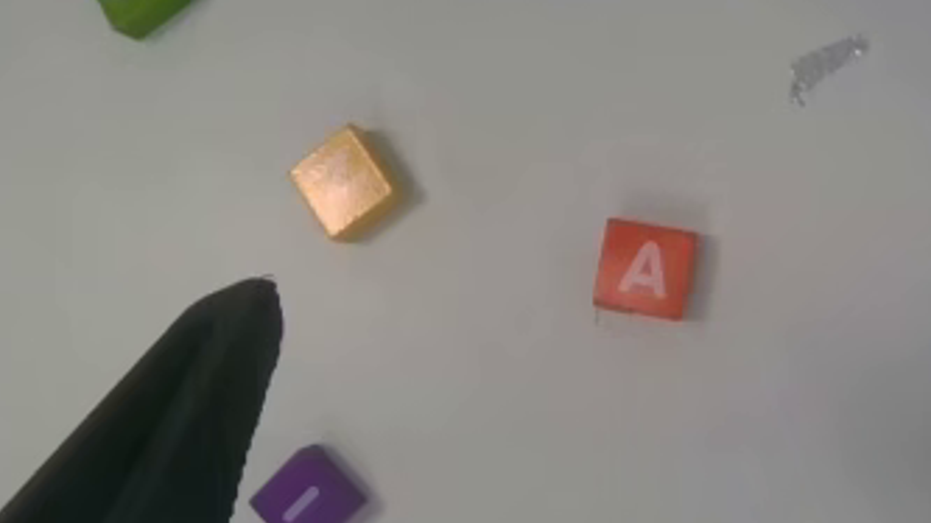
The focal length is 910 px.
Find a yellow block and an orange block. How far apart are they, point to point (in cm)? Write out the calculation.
Yellow block: at (345, 185), depth: about 31.7 cm
Orange block: at (650, 253), depth: about 30.1 cm
Difference across the image: about 10.7 cm
Depth difference = 31.7 - 30.1 = 1.6 cm
Total distance = sqrt(difference across the image^2 + depth difference^2) = sqrt(10.7^2 + 1.6^2) = 10.8 cm
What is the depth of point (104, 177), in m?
0.35
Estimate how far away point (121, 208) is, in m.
0.35
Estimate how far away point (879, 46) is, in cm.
30.0
